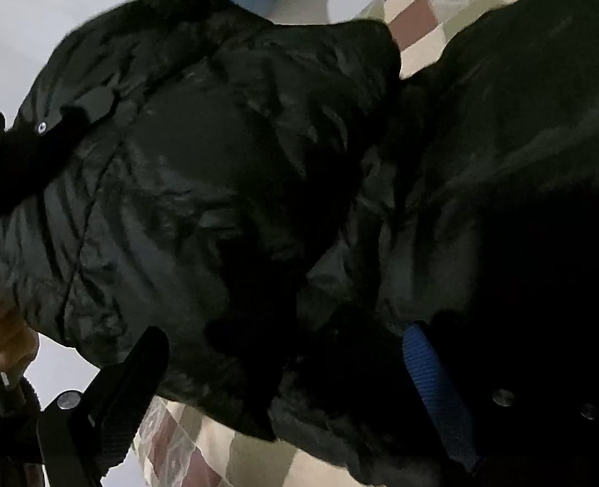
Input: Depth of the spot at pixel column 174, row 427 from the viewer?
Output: 0.474m
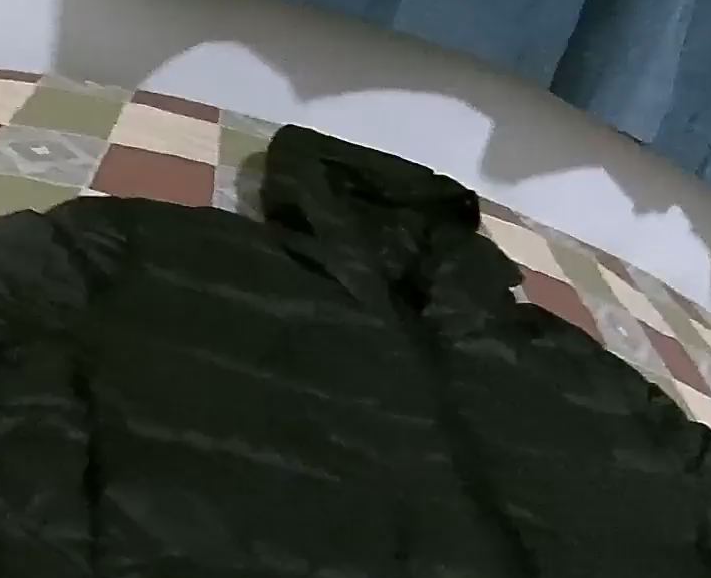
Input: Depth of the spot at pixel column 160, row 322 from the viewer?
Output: 0.294m
